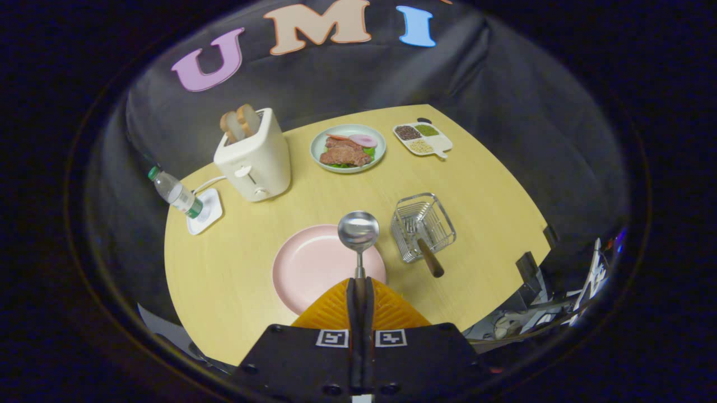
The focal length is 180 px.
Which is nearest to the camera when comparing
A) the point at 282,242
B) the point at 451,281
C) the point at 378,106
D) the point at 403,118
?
the point at 451,281

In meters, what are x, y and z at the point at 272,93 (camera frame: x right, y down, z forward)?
(-0.316, -0.469, 0.462)

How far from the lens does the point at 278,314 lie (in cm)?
26.4

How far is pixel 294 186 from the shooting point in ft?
1.383

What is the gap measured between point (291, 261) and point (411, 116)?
0.699m

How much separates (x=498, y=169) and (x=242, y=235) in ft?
2.529

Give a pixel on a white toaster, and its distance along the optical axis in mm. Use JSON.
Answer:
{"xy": [255, 157], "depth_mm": 283}

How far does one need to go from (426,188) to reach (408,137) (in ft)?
0.696

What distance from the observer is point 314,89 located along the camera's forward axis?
20.36 inches

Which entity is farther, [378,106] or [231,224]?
[378,106]

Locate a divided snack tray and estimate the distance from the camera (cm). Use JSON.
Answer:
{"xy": [423, 139], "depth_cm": 51.1}

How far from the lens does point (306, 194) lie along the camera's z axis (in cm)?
41.0

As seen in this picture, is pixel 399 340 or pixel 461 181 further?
pixel 461 181

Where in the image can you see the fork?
[429,259]

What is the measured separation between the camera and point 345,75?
49.9 centimetres

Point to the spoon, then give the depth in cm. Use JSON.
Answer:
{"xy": [358, 231], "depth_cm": 17.2}

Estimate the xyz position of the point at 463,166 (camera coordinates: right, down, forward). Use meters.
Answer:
(0.299, -0.144, 0.471)

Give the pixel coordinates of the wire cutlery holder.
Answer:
(423, 224)

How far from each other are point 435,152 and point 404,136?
0.112 metres

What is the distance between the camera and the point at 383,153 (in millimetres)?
446

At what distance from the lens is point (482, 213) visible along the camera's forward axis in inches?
15.09

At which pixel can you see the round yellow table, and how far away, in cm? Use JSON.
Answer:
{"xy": [481, 190], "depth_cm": 42.3}

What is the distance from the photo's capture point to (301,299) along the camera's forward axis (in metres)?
0.277
